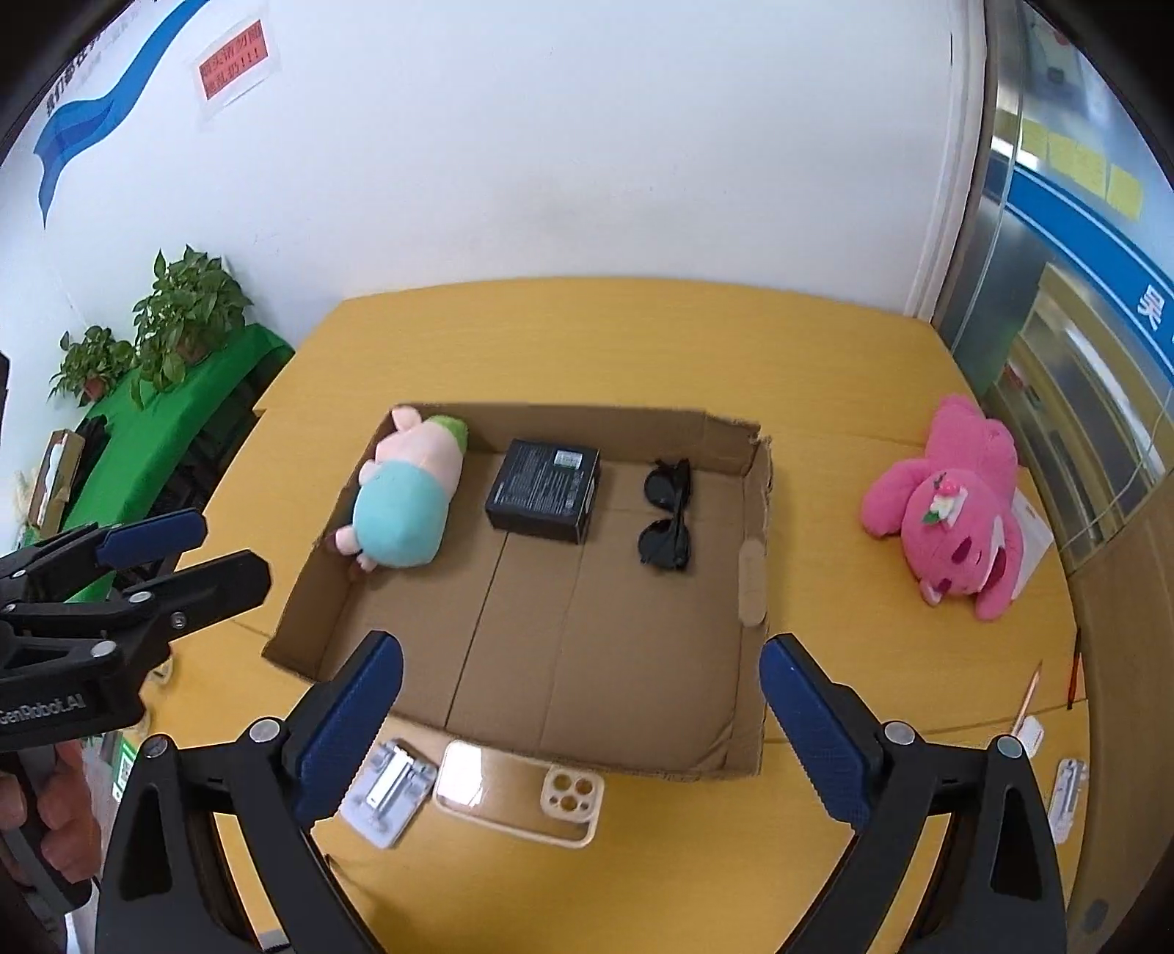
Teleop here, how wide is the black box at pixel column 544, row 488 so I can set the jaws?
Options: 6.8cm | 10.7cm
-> 10.7cm
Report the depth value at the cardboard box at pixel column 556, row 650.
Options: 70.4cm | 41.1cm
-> 41.1cm
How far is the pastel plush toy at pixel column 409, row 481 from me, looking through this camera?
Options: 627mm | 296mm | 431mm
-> 431mm
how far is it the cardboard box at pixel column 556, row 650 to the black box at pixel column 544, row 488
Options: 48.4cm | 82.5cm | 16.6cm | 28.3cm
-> 16.6cm
